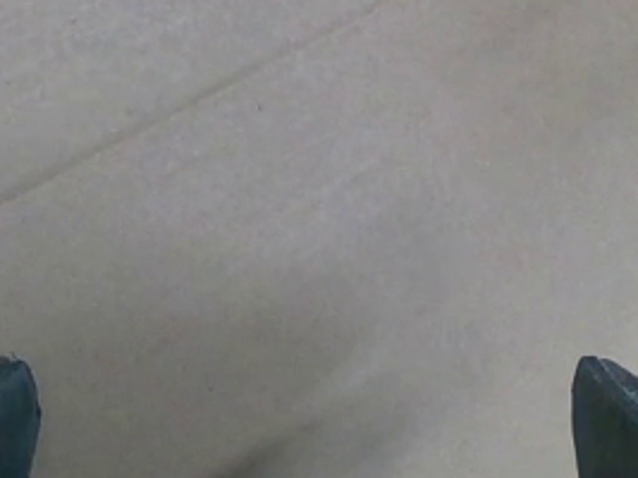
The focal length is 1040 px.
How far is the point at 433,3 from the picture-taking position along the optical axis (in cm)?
18.3

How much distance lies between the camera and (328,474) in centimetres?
17.8

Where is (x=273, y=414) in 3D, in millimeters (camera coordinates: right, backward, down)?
(-7, -173, 29)

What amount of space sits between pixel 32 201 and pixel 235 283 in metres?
0.035

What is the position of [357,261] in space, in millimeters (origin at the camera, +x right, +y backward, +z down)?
(7, -179, 4)

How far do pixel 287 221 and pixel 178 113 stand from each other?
2.6 cm

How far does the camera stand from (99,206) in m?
0.159

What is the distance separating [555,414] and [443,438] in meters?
0.026

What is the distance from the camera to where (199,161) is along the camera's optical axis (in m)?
0.166

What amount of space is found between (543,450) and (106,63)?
0.109 metres

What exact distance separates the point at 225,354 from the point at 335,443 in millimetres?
26

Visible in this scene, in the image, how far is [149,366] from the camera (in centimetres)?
16.4

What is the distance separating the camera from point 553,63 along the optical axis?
0.196 meters

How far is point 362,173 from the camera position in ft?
0.586

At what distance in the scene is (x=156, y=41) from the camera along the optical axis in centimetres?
16.2

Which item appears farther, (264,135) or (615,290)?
(615,290)

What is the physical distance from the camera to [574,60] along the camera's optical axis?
198 mm

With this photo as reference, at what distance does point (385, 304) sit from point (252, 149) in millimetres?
37

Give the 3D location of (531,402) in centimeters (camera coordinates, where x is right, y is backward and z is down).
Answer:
(4.1, -19.7, 3.1)

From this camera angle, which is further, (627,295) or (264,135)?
(627,295)

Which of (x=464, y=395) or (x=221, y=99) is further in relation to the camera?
(x=464, y=395)
